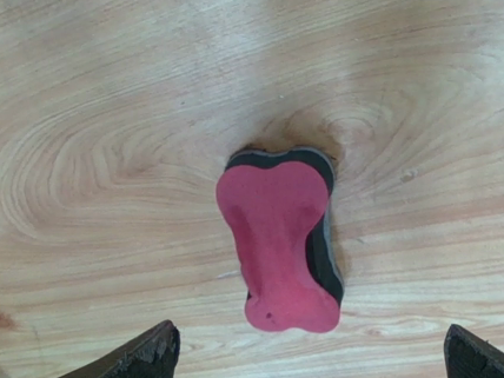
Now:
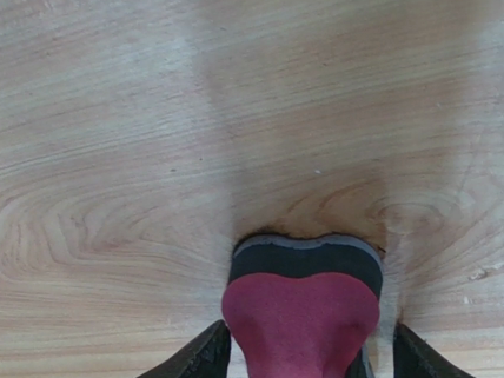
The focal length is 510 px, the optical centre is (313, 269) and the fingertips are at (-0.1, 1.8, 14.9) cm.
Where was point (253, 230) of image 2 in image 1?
[240, 148]
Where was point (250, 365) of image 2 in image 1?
[240, 251]
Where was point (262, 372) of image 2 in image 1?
[250, 257]
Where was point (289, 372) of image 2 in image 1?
[269, 258]
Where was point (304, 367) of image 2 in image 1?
[280, 252]
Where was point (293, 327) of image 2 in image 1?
[268, 213]
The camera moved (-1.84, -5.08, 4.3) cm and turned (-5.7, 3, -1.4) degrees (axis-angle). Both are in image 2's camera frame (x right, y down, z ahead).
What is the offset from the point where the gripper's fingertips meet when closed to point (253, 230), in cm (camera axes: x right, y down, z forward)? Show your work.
In image 1: (240, 148)
Lens distortion: small
Without the rotation = (240, 148) rotated by (5.7, -3, 1.4) degrees = (214, 89)
Disparity in y = 89 - 230 = -141 px
Pixels from centre = 89 - 269 = -180 px
Depth = (focal length * move down - pixels from centre * move ahead) / disparity = (510 * (-5.08) - (-180) * 4.3) / (-141) = (-2590.8 - (-774)) / (-141) = -1816.8 / (-141) = 12.9 cm
Right of the camera = (x - centre x) * depth / focal length = (253 - 313) * 12.9 / 510 = -1.5 cm
Down from the camera = (y - centre y) * depth / focal length = (230 - 269) * 12.9 / 510 = -1.0 cm
From the fingertips = (right, down, depth) - fingertips = (-1.5, -1.0, 12.9) - (-0.1, 1.8, 14.9) = (-1.4, -2.8, -2.0) cm
Would the fingertips close on that exact spot? no
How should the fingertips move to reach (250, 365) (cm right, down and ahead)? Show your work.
In image 1: (240, 251)
Lens distortion: small
Without the rotation = (240, 251) rotated by (5.7, -3, 1.4) degrees = (213, 197)
Disparity in y = 197 - 365 = -168 px
Pixels from centre = 197 - 269 = -72 px
Depth = (focal length * move down - pixels from centre * move ahead) / disparity = (510 * (-5.08) - (-72) * 4.3) / (-168) = (-2590.8 - (-309.6)) / (-168) = -2281.2 / (-168) = 13.6 cm
Right of the camera = (x - centre x) * depth / focal length = (250 - 313) * 13.6 / 510 = -1.7 cm
Down from the camera = (y - centre y) * depth / focal length = (365 - 269) * 13.6 / 510 = 2.6 cm
From the fingertips = (right, down, depth) - fingertips = (-1.7, 2.6, 13.6) - (-0.1, 1.8, 14.9) = (-1.6, 0.8, -1.3) cm
Would the fingertips close on that exact spot? yes
